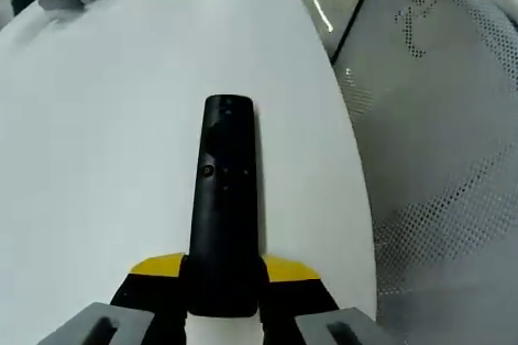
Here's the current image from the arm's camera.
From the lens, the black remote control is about 10.1 cm away.
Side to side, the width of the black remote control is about 3.4 cm.
